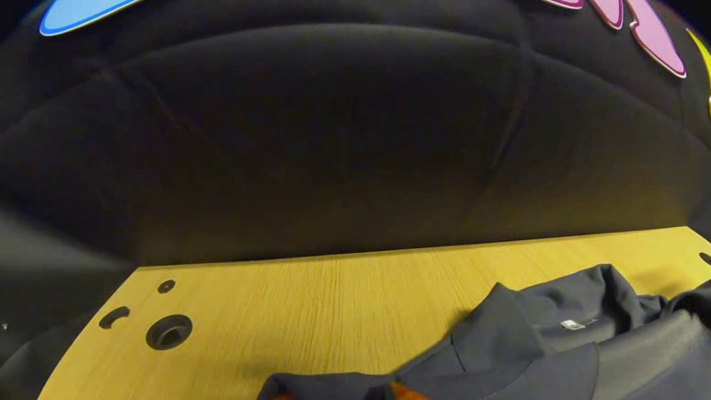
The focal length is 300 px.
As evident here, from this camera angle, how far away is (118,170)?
227 millimetres

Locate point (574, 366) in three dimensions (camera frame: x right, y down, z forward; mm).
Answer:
(161, 122, 133)

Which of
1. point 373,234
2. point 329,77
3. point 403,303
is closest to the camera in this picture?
point 329,77

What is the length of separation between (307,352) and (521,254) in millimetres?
272

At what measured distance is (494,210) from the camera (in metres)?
0.302

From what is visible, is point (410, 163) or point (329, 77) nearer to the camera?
point (329, 77)

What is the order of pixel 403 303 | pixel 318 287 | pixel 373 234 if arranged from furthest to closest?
1. pixel 373 234
2. pixel 318 287
3. pixel 403 303

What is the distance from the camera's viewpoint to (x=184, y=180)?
25.1 centimetres

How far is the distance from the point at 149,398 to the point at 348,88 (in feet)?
1.045

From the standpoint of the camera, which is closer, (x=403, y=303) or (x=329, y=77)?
(x=329, y=77)

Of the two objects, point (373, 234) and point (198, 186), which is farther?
point (373, 234)

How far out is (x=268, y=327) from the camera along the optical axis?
0.224 meters

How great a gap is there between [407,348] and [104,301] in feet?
1.270

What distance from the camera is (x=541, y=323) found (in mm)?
194

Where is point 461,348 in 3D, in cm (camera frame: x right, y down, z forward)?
(7.9, 11.9, 17.8)

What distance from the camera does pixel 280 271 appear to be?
30.7 cm

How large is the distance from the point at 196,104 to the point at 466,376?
1.008 ft

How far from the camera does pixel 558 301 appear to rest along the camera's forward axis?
21.9 centimetres

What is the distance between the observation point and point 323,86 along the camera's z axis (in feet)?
0.698

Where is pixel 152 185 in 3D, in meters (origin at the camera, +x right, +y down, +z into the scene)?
(-0.203, -0.028, 0.247)

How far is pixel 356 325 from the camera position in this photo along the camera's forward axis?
0.728 ft

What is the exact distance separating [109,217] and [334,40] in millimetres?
319

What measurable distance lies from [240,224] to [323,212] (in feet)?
0.295
